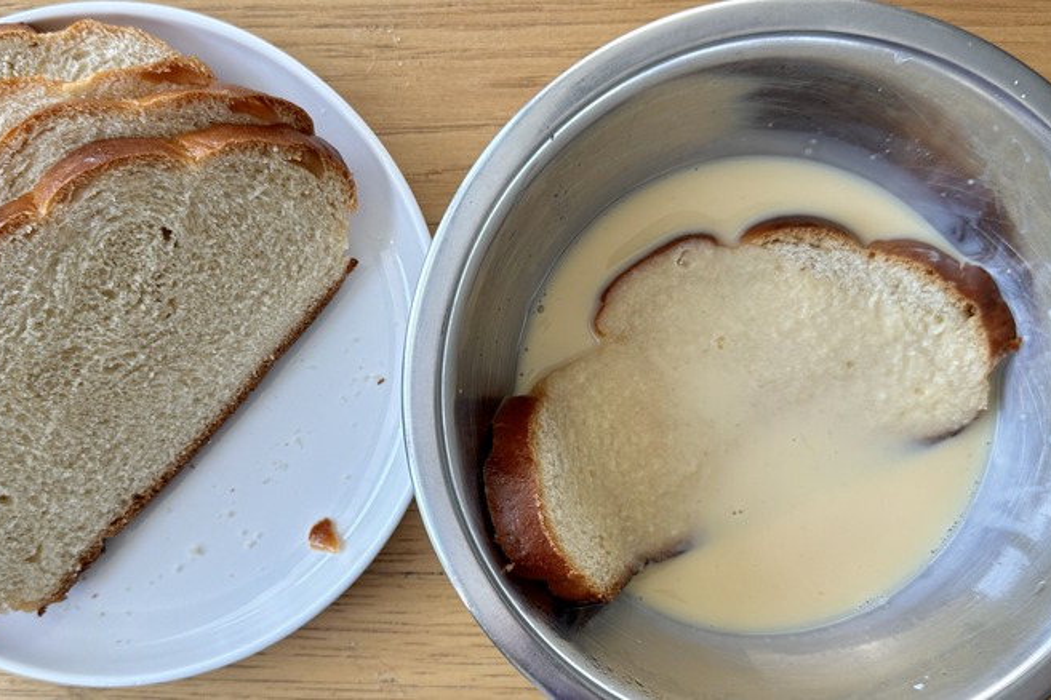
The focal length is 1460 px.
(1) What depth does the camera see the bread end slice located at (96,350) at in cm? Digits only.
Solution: 38.7
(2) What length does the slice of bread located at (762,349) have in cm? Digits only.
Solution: 14.1
